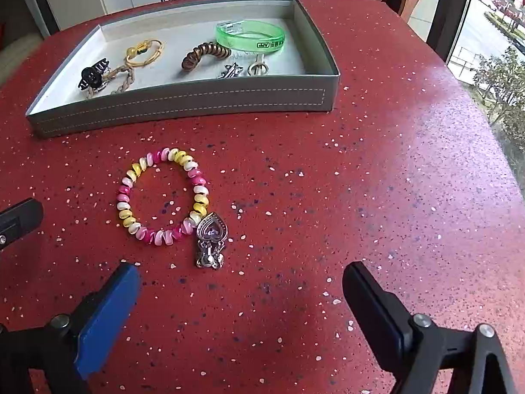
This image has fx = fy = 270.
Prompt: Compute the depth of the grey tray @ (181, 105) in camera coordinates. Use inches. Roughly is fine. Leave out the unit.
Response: 8

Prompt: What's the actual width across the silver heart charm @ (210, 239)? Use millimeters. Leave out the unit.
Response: 17

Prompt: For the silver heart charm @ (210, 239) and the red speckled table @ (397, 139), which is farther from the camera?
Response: red speckled table

